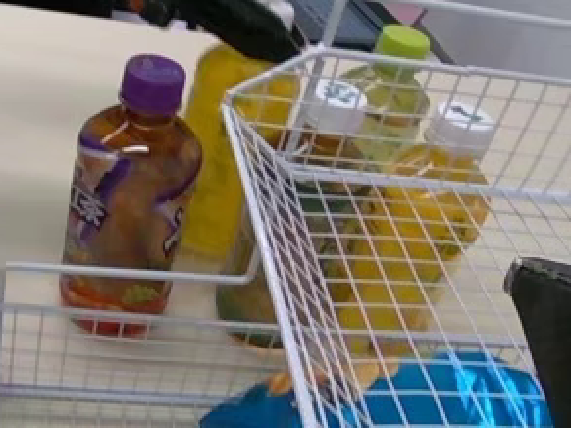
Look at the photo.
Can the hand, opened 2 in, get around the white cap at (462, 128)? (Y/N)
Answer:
Y
